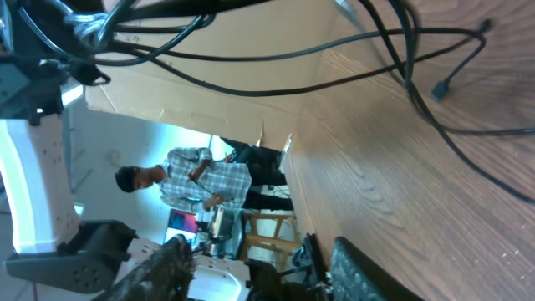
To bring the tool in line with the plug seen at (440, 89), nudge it right.
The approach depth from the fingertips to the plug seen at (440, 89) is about 28.1 centimeters.
